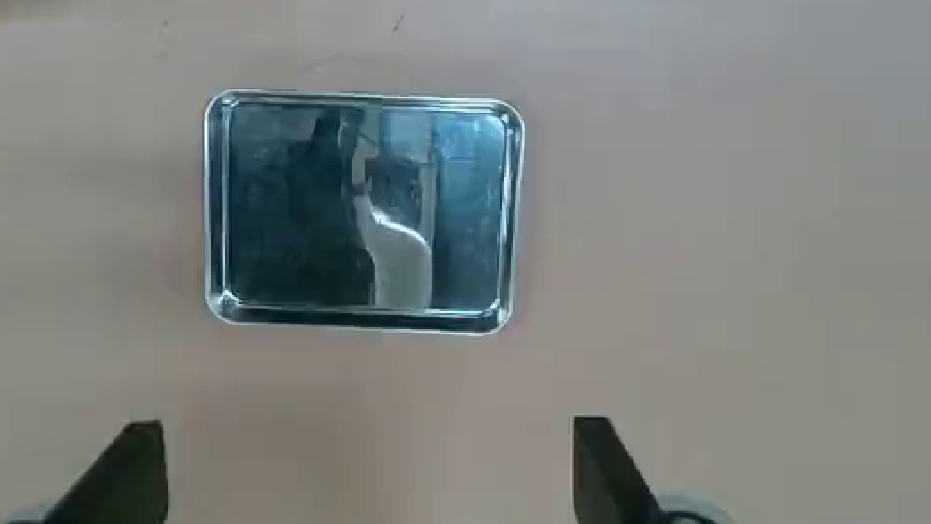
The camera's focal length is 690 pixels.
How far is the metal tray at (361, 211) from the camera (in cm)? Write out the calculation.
True span ~ 26.6 cm
Edge pixels: (206, 205), (515, 218)
Span in pixels = sqrt((515 - 206)**2 + (218 - 205)**2) = 309 px
Distance from the camera = focal length * true span / span in pixels = 690 * 26.6 / 309 = 59.4 cm
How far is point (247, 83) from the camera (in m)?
0.585
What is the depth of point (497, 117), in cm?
58.1
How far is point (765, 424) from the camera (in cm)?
63.1
